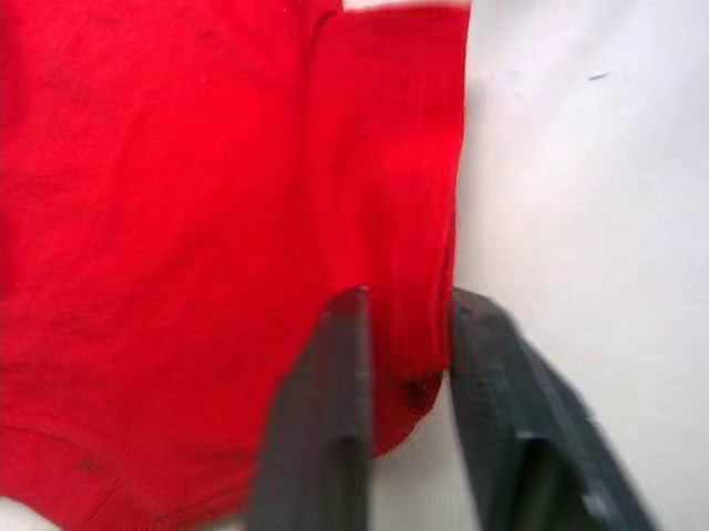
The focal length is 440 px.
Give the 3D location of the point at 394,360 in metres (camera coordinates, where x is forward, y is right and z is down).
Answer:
(0.084, 0.008, 0.018)

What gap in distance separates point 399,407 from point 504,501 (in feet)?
0.091

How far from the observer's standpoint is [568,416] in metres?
0.061

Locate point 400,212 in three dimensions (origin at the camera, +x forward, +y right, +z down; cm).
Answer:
(9.8, 1.0, -1.2)

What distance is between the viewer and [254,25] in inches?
6.01

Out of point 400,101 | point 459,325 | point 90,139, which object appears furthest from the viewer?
point 90,139

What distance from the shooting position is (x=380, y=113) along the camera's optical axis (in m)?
0.110

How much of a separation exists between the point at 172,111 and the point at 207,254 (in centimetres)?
5.9

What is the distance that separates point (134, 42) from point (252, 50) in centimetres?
4.7

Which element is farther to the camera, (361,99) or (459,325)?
(361,99)

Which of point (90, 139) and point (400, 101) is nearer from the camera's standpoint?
point (400, 101)

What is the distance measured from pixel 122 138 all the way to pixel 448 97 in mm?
112

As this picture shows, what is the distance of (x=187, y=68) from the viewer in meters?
0.154

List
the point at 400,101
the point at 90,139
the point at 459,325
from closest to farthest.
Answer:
the point at 459,325 < the point at 400,101 < the point at 90,139

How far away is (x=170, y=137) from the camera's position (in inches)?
5.71

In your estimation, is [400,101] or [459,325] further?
[400,101]

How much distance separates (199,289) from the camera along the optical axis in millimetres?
120

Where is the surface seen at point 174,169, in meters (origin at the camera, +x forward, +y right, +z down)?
(0.139, -0.058, -0.030)

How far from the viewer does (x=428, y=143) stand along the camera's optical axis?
4.13 inches

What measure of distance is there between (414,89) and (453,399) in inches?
2.92

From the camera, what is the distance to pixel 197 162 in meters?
0.138

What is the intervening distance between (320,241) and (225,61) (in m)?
0.085

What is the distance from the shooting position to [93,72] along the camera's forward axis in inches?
6.29
